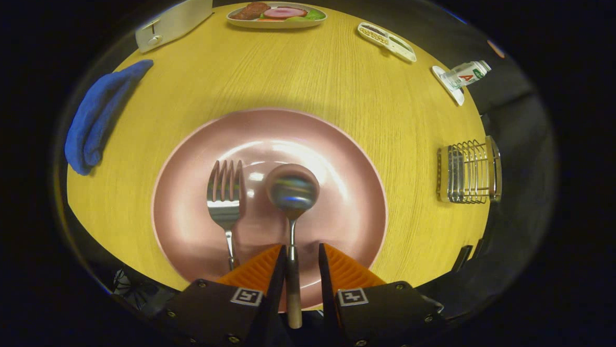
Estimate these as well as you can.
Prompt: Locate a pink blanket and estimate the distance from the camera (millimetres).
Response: no pink blanket in this image

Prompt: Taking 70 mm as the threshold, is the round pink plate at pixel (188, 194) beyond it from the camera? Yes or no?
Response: yes

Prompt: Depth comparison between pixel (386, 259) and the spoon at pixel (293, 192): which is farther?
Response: pixel (386, 259)

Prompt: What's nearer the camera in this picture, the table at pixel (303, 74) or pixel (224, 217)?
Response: pixel (224, 217)

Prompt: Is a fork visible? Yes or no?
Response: yes

